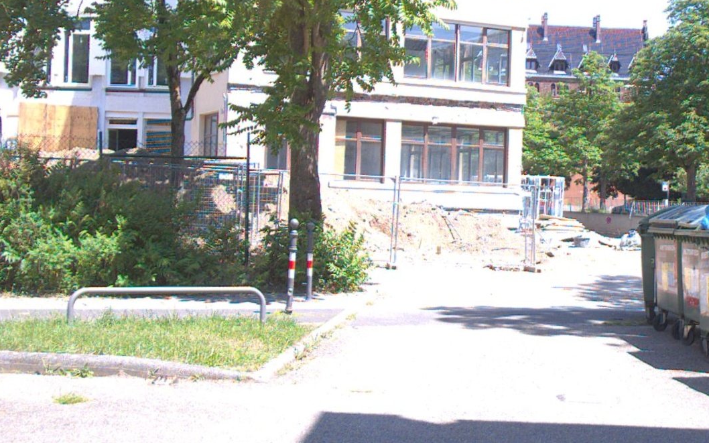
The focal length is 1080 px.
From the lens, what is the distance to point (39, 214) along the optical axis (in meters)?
15.4

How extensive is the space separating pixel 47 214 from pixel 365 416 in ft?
29.2

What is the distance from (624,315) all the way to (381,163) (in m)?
29.8

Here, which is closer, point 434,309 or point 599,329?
point 599,329

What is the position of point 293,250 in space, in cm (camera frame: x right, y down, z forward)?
(-89, 40, 1616)

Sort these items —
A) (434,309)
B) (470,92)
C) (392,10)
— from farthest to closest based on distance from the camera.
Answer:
(470,92) → (434,309) → (392,10)

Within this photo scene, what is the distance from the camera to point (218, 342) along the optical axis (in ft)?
34.6

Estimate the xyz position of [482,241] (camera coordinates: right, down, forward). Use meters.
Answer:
(4.09, 0.62, 34.46)

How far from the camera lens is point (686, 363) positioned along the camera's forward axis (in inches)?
415

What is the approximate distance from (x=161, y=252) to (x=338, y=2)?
13.5 ft

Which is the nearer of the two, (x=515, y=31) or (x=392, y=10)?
(x=392, y=10)

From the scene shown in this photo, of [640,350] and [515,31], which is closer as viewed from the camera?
[640,350]

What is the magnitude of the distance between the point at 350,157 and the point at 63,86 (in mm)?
12968

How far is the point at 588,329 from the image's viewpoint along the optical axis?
13534mm

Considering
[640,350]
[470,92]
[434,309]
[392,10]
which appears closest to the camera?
[640,350]

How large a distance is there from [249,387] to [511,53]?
40293 mm

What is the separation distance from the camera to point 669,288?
1251 centimetres

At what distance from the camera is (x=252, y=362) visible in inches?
367

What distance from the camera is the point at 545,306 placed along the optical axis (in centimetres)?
1695

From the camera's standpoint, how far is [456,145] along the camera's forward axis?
46.5 m

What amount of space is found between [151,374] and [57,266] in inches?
258

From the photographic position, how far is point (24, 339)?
33.0ft

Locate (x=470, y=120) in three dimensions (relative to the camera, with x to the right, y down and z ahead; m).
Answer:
(4.99, -4.13, 46.35)
